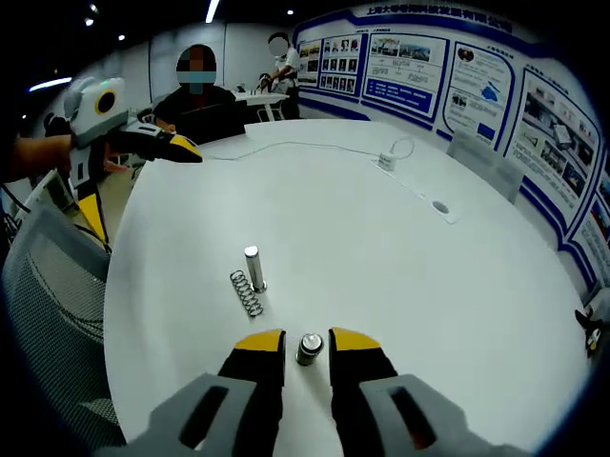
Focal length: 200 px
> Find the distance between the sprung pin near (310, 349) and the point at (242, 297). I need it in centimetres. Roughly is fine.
approx. 10 centimetres
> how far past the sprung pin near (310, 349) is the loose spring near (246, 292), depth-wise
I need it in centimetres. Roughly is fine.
approx. 8 centimetres
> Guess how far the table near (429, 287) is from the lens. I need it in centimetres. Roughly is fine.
approx. 21 centimetres
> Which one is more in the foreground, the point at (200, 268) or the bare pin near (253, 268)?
the bare pin near (253, 268)
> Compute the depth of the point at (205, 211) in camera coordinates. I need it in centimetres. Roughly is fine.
approx. 28 centimetres
